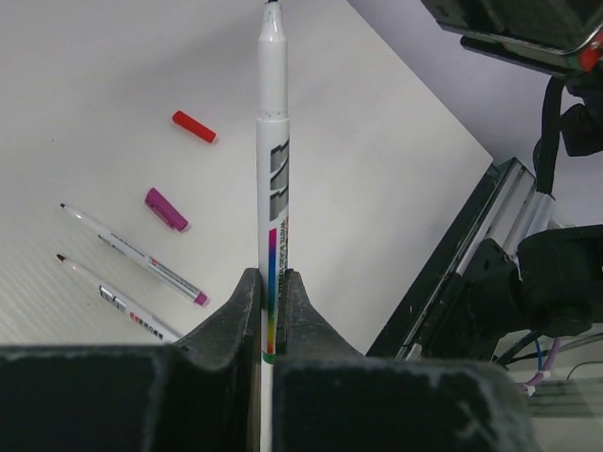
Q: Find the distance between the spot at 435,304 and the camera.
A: 433 millimeters
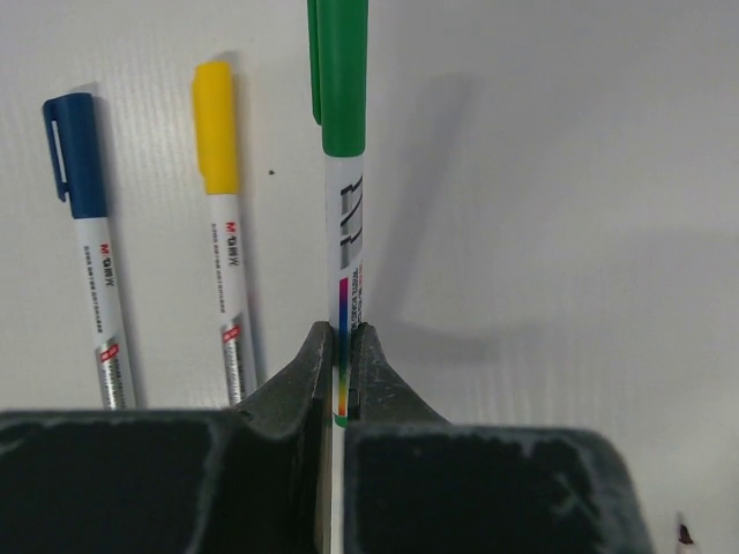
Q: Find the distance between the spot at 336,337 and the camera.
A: 132 millimeters
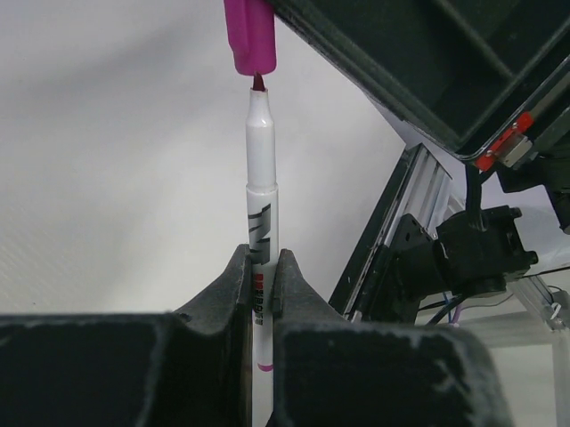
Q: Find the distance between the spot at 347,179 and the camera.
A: 476 millimeters
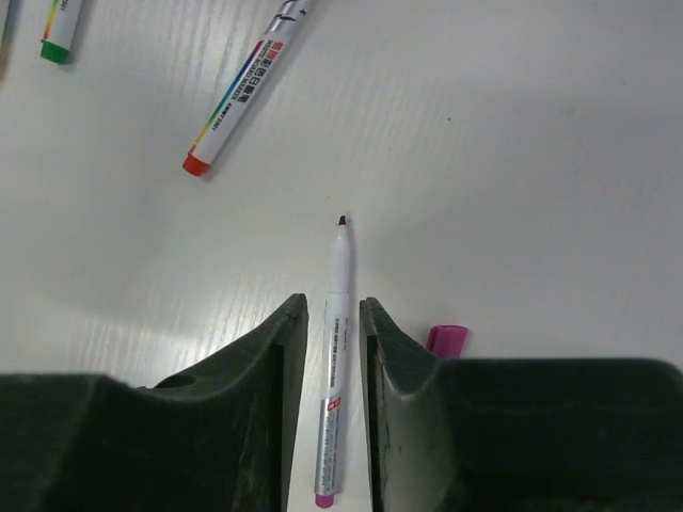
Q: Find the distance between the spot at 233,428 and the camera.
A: 60 millimeters
